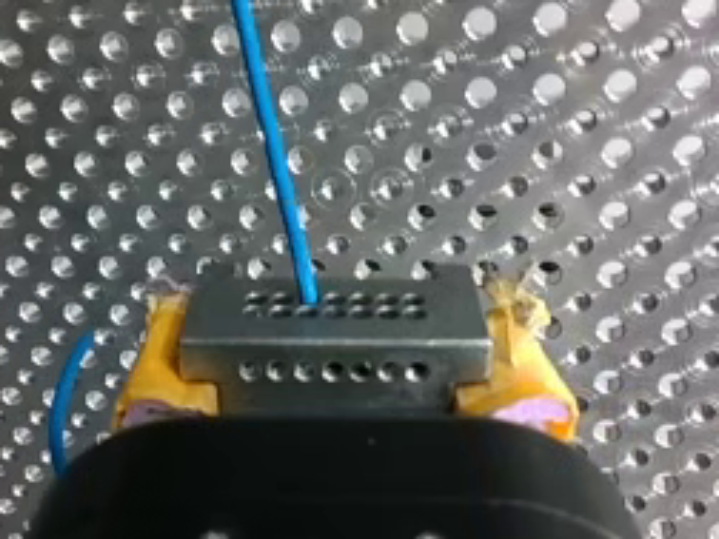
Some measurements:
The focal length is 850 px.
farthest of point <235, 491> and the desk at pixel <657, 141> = The desk at pixel <657, 141>.
